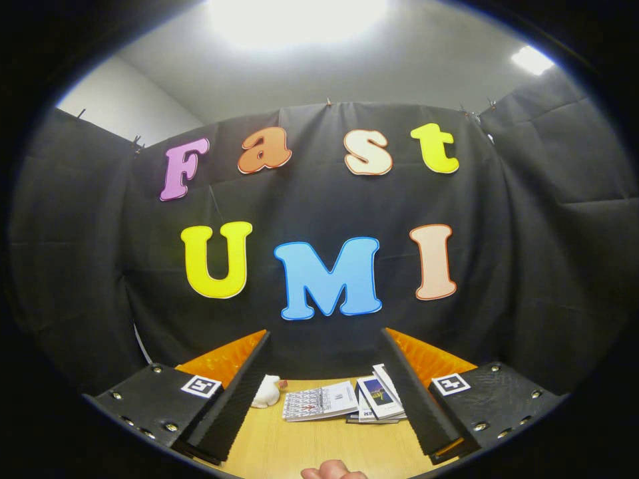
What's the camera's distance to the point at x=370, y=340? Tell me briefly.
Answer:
Roughly 671 mm from the viewpoint.
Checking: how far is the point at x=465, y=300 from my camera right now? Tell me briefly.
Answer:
623 mm from the camera.
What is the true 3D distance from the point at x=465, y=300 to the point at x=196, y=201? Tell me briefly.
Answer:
~1118 mm
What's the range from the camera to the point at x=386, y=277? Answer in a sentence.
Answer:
The point at x=386, y=277 sits about 674 mm away.
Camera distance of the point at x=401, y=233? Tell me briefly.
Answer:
Around 670 mm.
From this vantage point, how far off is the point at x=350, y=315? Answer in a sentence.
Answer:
It's roughly 683 mm from the lens.
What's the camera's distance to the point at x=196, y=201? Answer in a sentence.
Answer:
It's roughly 781 mm from the lens.
